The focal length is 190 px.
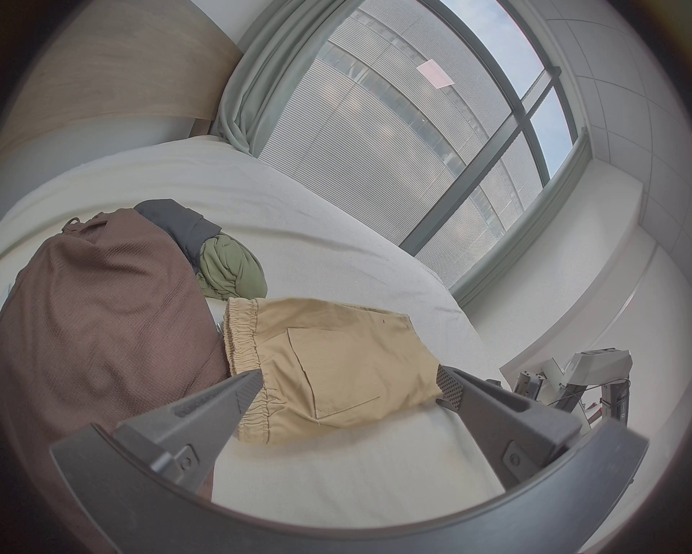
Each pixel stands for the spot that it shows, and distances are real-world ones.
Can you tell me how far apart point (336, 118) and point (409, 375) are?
128.1cm

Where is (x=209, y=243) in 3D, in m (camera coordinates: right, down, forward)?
(-0.199, -0.050, 0.234)

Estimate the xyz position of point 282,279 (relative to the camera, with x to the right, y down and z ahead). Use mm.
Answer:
(-123, 3, 348)

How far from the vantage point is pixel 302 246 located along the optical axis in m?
0.483

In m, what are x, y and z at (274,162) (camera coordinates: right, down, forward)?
(-0.440, -0.706, 0.997)

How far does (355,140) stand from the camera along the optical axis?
1005 millimetres

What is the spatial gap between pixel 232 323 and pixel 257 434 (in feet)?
0.366

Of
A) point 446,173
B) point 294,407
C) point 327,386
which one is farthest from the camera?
point 446,173

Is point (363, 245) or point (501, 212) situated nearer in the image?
point (363, 245)

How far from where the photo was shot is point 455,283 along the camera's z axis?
1758mm

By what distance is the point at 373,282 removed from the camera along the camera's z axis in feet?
1.946

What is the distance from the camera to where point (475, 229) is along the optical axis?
1.452 meters

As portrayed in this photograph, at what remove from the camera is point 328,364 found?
0.762ft

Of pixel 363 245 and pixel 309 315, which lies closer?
pixel 309 315

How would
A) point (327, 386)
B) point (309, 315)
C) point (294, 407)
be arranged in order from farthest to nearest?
point (309, 315) > point (327, 386) > point (294, 407)

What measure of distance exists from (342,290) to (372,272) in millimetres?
231

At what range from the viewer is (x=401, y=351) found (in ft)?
1.246

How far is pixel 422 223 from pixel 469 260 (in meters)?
0.692

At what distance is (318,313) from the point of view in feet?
0.941

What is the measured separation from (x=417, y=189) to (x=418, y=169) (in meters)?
0.153

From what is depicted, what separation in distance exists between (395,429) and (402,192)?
1393mm

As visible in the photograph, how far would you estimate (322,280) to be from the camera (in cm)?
43.1

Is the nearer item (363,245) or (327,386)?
(327,386)
